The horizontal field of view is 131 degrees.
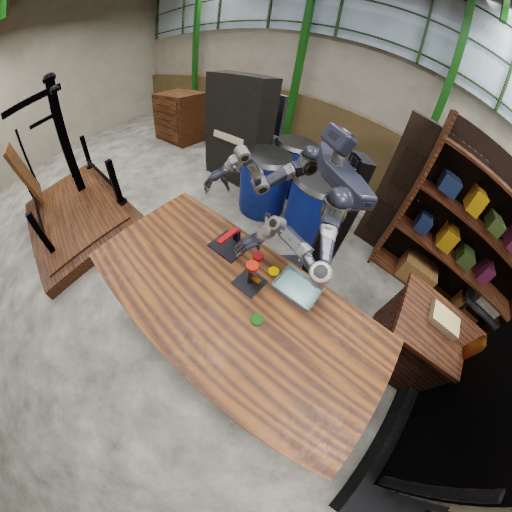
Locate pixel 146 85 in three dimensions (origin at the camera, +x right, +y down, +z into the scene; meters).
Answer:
(-2.955, -4.601, 4.314)

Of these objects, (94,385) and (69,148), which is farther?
(69,148)

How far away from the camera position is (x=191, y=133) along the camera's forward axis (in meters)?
3.43

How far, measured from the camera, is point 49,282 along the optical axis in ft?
5.01

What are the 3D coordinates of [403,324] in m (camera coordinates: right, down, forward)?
(0.923, 0.429, 1.150)

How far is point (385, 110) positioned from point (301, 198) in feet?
6.63

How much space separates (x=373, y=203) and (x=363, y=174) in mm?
210

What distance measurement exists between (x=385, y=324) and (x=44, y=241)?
10.468 ft

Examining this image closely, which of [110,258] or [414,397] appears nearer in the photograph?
[110,258]

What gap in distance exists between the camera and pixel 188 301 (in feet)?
3.25

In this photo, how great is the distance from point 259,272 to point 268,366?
0.47 metres

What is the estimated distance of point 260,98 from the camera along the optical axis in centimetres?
185.6

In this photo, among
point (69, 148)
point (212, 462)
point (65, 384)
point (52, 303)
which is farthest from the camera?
point (69, 148)

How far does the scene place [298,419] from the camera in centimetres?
71.0

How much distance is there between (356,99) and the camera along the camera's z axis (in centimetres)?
237.8

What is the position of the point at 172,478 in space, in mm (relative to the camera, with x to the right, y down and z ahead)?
(-568, 1514, 909)

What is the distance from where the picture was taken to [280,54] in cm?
251.1

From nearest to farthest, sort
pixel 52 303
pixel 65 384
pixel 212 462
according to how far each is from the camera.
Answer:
pixel 212 462
pixel 65 384
pixel 52 303

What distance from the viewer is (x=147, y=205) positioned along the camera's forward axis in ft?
8.20

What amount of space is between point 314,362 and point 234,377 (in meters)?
0.34

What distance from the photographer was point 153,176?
2903mm

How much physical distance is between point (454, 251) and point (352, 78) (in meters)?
2.56
